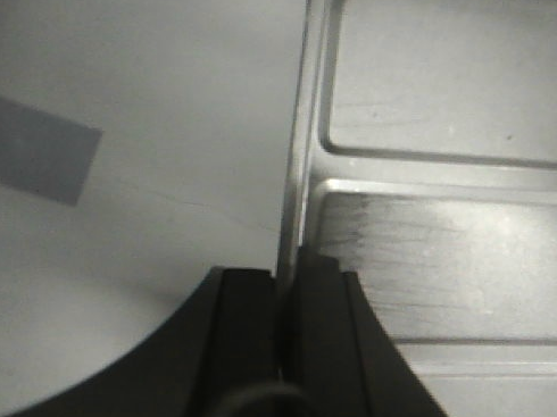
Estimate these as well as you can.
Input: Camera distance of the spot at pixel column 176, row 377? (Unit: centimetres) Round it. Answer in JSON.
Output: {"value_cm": 8}
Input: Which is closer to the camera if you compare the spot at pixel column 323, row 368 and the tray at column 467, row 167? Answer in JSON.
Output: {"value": "spot at pixel column 323, row 368"}
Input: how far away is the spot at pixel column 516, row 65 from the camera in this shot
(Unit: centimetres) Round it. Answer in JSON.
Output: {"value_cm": 15}
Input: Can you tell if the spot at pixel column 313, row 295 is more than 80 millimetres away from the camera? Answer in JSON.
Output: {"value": true}
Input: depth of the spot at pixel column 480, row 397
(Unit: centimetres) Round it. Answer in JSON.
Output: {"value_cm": 16}
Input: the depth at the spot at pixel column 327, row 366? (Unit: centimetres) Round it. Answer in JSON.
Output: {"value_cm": 8}
